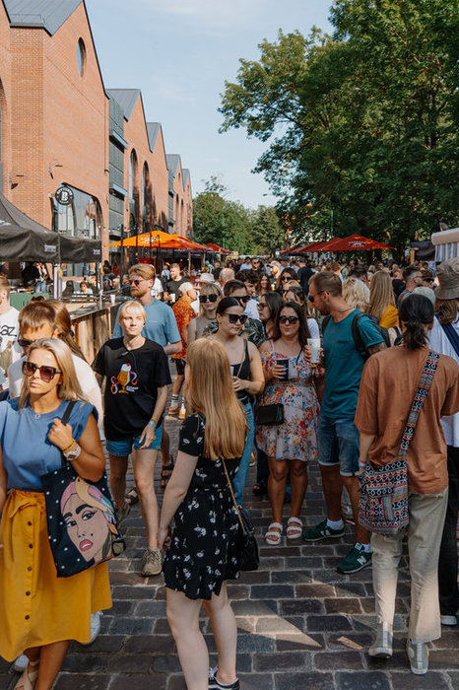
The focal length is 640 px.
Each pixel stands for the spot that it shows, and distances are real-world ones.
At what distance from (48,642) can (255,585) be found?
1794 millimetres

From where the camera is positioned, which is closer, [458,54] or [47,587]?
[47,587]

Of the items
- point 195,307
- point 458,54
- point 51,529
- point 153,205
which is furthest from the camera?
point 153,205

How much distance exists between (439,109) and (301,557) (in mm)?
24600

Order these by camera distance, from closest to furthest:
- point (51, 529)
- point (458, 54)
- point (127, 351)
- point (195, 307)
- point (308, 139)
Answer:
point (51, 529) → point (127, 351) → point (195, 307) → point (458, 54) → point (308, 139)

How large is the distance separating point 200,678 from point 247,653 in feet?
2.54

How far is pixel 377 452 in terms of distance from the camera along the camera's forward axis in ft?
11.1

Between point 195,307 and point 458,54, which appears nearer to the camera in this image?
point 195,307

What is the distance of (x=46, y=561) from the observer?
3071 millimetres

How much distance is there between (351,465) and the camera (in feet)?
15.7

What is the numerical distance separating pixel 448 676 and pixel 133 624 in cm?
181

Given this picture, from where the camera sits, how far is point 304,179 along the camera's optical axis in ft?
108

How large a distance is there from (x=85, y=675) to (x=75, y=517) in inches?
42.2

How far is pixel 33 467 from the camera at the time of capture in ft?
9.87

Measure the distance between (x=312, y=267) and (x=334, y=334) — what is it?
17.4 meters

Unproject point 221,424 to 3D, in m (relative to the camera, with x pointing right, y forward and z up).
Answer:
(-0.03, 2.84, -0.34)

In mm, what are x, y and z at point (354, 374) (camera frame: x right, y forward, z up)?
(925, 4762, -211)

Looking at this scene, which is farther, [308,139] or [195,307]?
[308,139]

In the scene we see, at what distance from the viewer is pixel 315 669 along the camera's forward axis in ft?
11.4

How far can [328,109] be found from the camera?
32259 millimetres

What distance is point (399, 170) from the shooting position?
24524 mm

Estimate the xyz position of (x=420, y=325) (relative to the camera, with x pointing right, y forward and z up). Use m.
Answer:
(0.96, 3.22, 0.10)

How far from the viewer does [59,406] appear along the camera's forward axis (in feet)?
10.2
